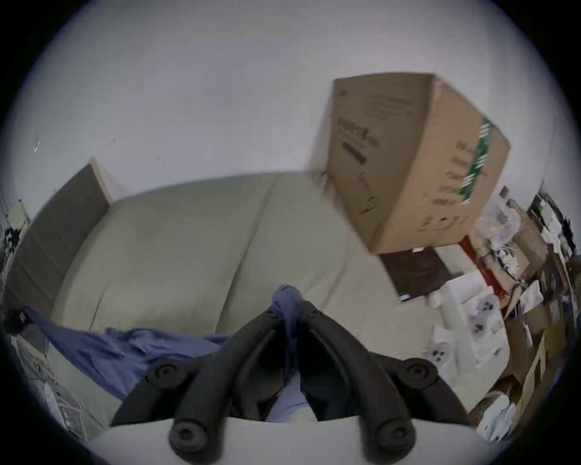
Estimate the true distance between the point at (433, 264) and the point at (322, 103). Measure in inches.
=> 32.6 in
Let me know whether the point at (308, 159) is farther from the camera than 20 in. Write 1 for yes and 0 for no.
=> 1
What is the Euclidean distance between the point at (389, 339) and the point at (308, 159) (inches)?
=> 34.0 in
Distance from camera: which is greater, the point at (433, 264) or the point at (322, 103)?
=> The point at (322, 103)
